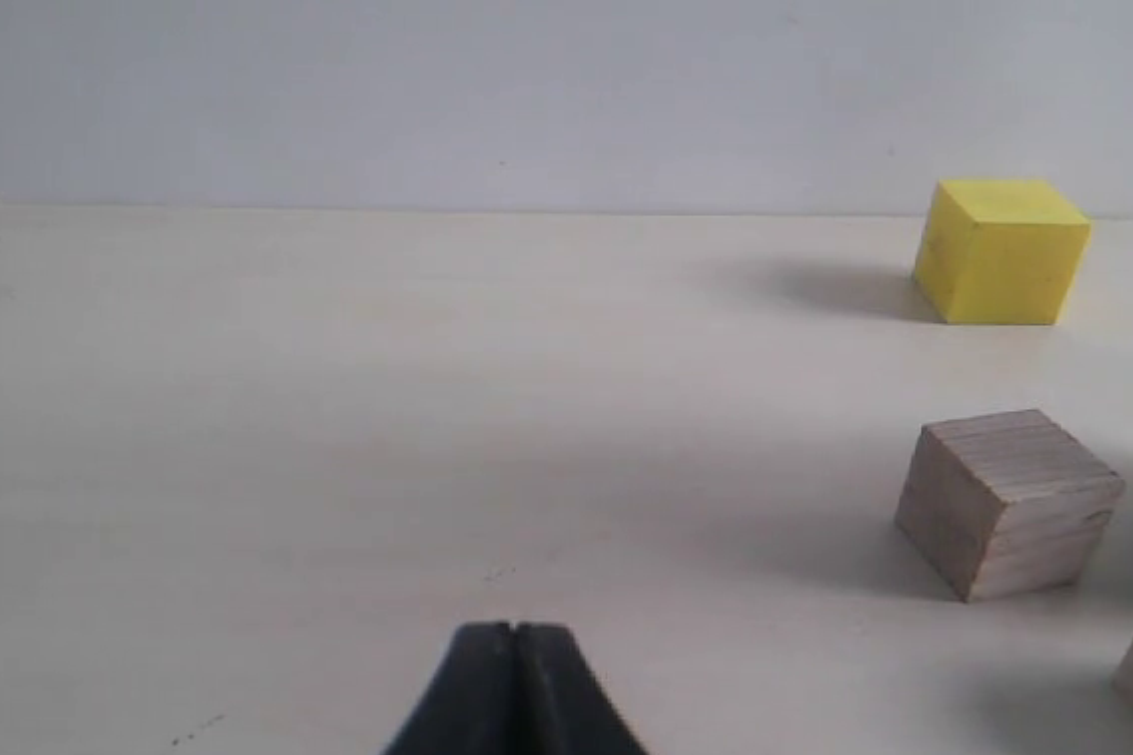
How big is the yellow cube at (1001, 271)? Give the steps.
True size ≈ 7.8 cm
Edge pixels: (1000, 321), (1003, 179)
Size in pixels = √((1003 − 1000)² + (321 − 179)²) = 142 px
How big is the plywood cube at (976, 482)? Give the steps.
True size ≈ 7.6 cm
Edge pixels: (920, 435), (1080, 570)
Size in pixels = √((1080 − 920)² + (570 − 435)²) = 209 px
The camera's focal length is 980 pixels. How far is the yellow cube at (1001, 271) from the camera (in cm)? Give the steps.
Distance from the camera = focal length × true size / size in pixels = 980 × 7.8 / 142 = 53.8 cm
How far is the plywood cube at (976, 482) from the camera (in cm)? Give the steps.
Distance from the camera = focal length × true size / size in pixels = 980 × 7.6 / 209 = 35.6 cm
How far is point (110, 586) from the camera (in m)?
0.375
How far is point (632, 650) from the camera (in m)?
0.350
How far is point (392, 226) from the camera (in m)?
0.645
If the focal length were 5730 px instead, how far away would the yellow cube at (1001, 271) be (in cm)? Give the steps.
Distance from the camera = focal length × true size / size in pixels = 5730 × 7.8 / 142 = 314.7 cm
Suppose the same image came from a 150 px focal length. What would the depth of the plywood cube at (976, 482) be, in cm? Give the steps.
Distance from the camera = focal length × true size / size in pixels = 150 × 7.6 / 209 = 5.5 cm
